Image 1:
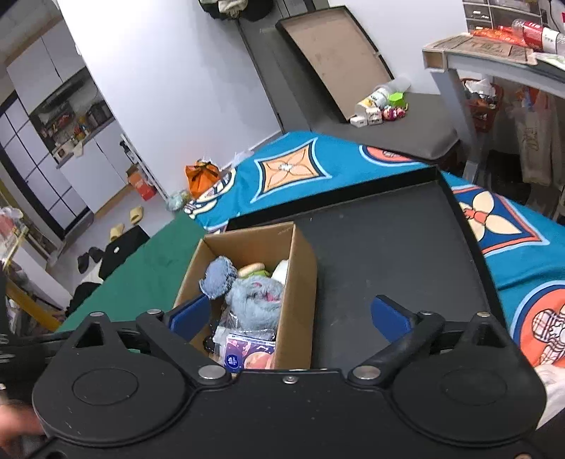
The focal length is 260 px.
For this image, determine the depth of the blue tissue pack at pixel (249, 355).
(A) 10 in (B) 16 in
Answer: (A) 10 in
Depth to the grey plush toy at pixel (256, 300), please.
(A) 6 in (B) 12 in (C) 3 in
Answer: (B) 12 in
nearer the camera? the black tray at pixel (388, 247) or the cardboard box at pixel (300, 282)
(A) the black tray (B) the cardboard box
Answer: (B) the cardboard box
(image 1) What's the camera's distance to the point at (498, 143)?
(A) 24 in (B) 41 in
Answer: (A) 24 in
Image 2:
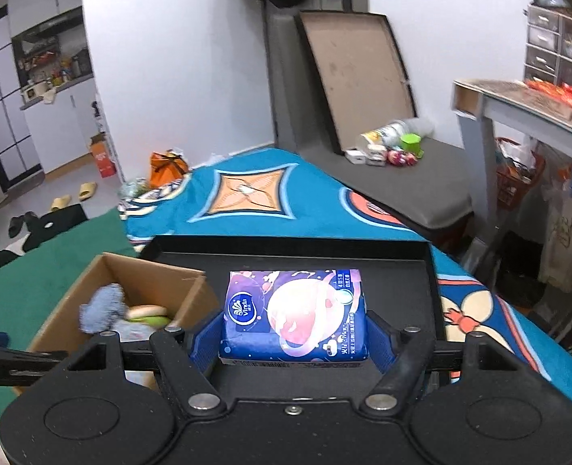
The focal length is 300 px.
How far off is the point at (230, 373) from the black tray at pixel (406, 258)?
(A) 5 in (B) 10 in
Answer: (B) 10 in
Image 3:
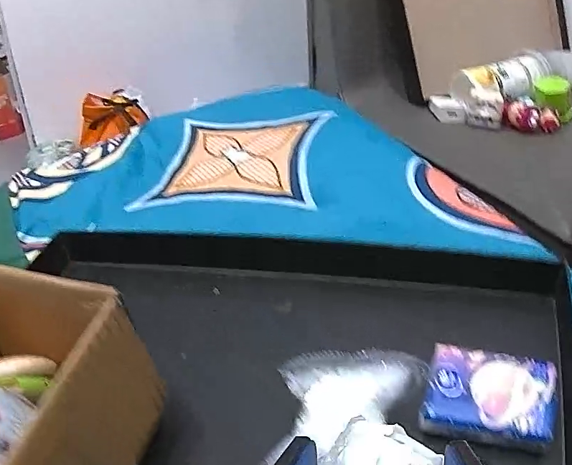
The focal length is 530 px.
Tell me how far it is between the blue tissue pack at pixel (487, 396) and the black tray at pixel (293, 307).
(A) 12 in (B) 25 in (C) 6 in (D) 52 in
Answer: (C) 6 in
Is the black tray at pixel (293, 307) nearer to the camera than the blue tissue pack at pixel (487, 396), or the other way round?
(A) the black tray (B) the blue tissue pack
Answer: (B) the blue tissue pack
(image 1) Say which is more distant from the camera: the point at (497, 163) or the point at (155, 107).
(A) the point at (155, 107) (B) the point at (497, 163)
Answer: (A) the point at (155, 107)
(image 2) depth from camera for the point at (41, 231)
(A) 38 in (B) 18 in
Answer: (A) 38 in
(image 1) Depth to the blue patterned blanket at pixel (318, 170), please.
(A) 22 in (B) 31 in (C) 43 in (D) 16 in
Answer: (A) 22 in
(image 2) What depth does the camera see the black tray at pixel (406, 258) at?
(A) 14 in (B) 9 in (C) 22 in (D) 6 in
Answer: (A) 14 in
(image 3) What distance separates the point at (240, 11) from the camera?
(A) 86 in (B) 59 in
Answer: (B) 59 in
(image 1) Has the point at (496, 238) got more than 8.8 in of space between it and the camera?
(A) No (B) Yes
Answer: (B) Yes
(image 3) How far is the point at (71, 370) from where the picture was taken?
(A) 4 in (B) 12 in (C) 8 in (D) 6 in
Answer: (C) 8 in
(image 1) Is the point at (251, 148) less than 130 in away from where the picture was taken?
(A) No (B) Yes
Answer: (B) Yes
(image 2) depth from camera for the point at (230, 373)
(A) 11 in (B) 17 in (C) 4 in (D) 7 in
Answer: (A) 11 in
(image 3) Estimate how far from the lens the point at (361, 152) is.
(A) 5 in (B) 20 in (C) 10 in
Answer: (B) 20 in
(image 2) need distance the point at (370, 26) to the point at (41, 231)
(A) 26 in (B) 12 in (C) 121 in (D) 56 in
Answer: (D) 56 in
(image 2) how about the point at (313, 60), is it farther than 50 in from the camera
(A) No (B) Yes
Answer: (A) No
